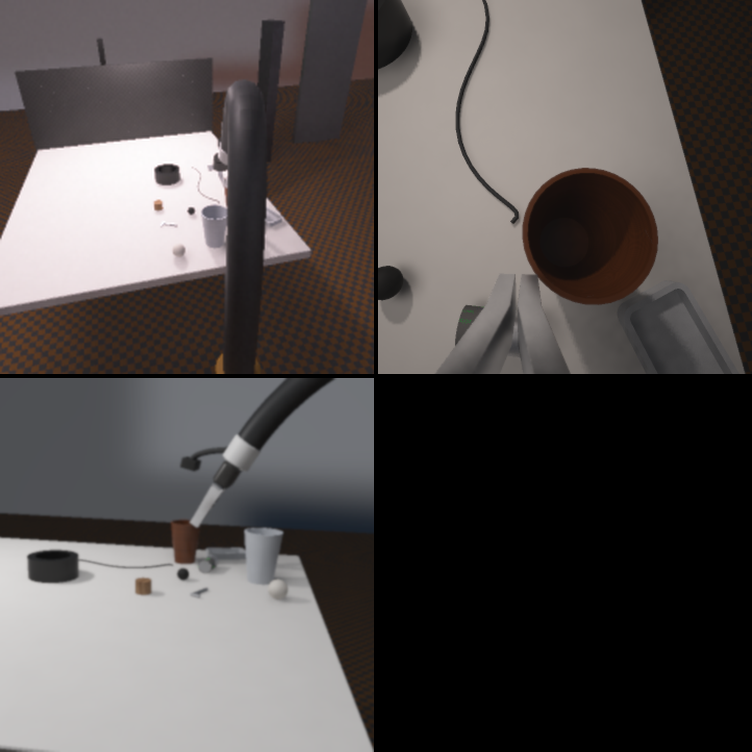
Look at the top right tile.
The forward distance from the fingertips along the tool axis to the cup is 4.1 inches.
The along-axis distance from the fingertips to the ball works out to 2.4 inches.
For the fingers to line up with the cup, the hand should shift 2.2 inches to the right.
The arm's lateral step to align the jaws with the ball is 4.6 inches to the left.
